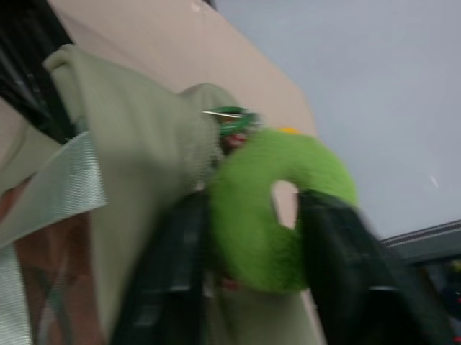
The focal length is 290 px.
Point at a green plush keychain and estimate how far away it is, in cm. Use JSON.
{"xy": [260, 249], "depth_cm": 8.9}
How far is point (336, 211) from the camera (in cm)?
7.7
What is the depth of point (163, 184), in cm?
9.3
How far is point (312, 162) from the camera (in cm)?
9.8
